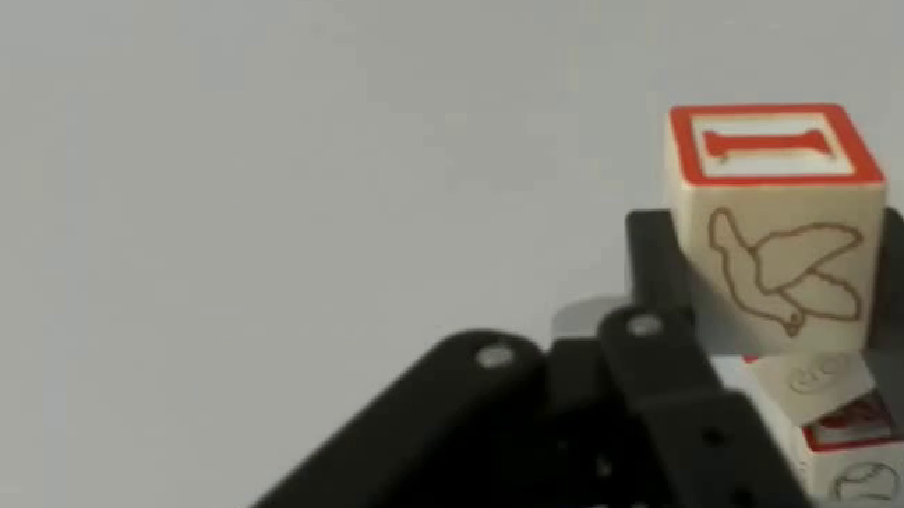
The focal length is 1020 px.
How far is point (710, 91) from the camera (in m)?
0.264
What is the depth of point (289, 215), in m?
0.271
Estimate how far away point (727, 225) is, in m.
0.145
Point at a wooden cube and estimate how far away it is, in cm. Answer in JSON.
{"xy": [788, 279], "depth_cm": 14.9}
